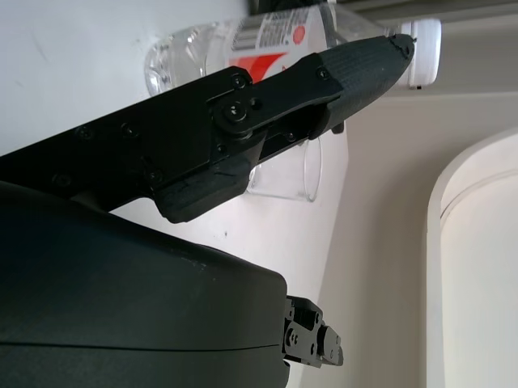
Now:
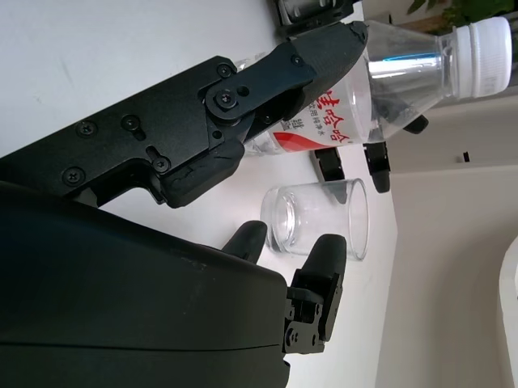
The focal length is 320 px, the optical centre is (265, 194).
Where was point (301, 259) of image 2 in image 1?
[261, 197]
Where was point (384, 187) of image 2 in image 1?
[339, 129]
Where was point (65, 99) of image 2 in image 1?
[42, 79]
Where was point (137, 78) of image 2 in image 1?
[106, 46]
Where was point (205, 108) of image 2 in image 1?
moved
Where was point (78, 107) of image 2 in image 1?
[56, 85]
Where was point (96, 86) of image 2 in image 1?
[69, 61]
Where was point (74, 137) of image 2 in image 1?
on the gripper
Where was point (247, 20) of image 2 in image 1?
out of view
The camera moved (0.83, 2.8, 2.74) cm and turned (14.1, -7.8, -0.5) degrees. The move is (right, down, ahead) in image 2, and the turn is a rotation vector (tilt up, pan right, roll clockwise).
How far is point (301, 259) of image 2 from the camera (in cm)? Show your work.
Same point in image 1: (261, 197)
Lens distortion: small
With the camera's turn undone = (261, 197) rotated by (-14.1, 7.8, 0.5) degrees = (305, 278)
Shift in y = 278 - 259 = 19 px
Pixels from centre = 278 - 194 = 84 px
Depth = (focal length · move down - pixels from centre · move ahead) / shift = (320 · 2.8 - 84 · 2.74) / 19 = (896 - 230.16) / 19 = 665.84 / 19 = 35.0 cm
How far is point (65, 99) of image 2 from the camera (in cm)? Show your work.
Same point in image 1: (42, 79)
Lens distortion: small
With the camera's turn undone = (42, 79) rotated by (-14.1, 7.8, 0.5) degrees = (111, 166)
Shift in y = 166 - 99 = 67 px
Pixels from centre = 166 - 194 = -28 px
Depth = (focal length · move down - pixels from centre · move ahead) / shift = (320 · 2.8 - (-28) · 2.74) / 67 = (896 - (-76.72)) / 67 = 972.72 / 67 = 14.5 cm
